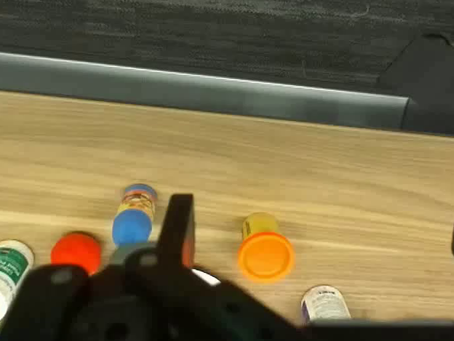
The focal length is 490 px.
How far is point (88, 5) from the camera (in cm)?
132.7
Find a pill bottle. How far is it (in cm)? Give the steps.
Location: (325, 303)
Opposite edges: (301, 306), (344, 301)
Size in pixels = sqrt((344 - 301)**2 + (306 - 301)**2) = 43 px
Actual size ~ 4.7 cm
Depth = focal length * actual size / size in pixels = 490 * 4.7 / 43 = 53.6 cm
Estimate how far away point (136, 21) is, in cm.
134.6
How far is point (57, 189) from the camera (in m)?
0.470
